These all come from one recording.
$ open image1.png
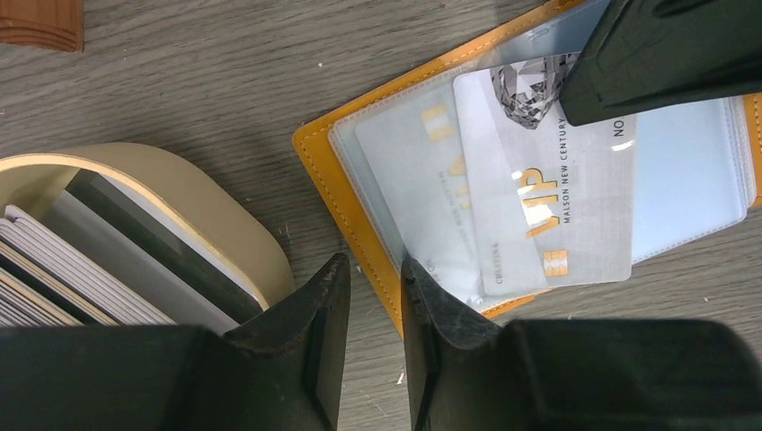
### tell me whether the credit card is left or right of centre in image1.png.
right

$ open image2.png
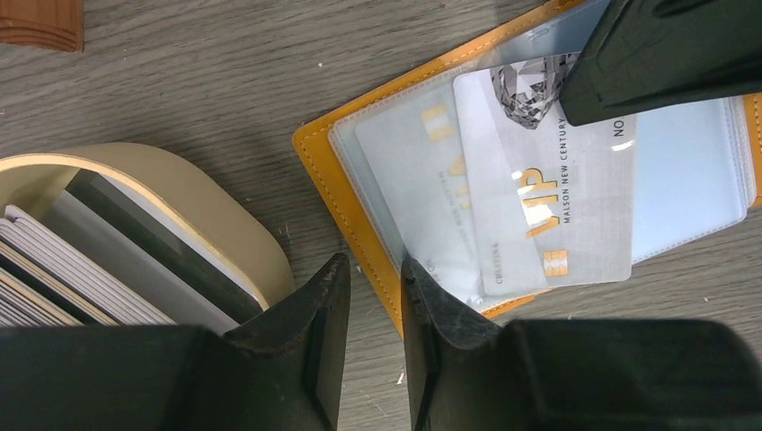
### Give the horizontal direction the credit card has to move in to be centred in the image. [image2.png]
left

